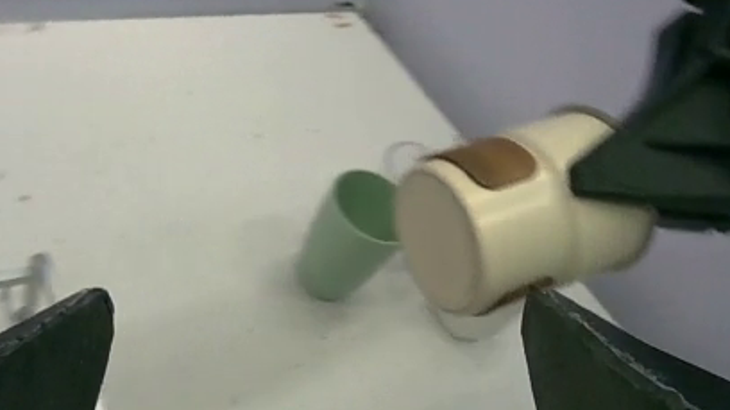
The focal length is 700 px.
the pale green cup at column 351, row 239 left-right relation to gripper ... right
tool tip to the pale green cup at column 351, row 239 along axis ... 10.9 inches
